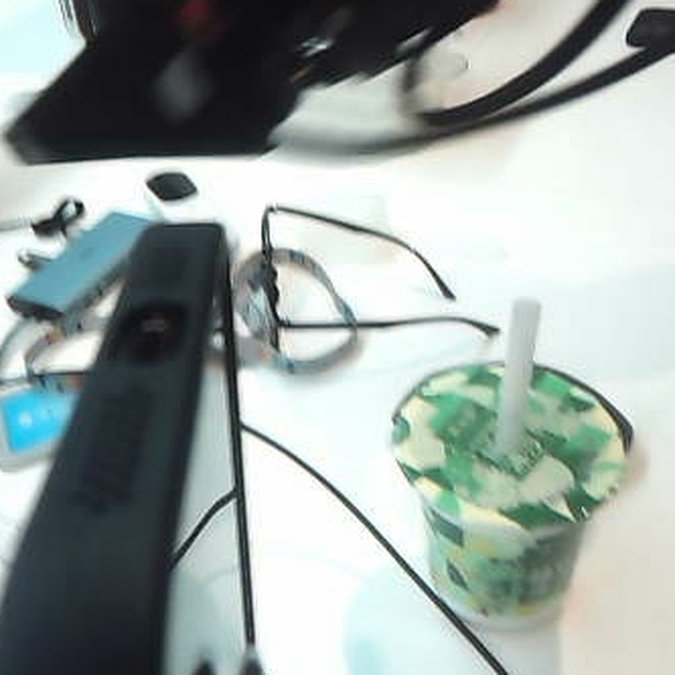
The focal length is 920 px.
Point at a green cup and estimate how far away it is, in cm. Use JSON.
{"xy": [507, 515], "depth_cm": 34.8}
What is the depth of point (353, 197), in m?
0.727
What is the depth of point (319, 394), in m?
0.552
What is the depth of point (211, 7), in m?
0.221
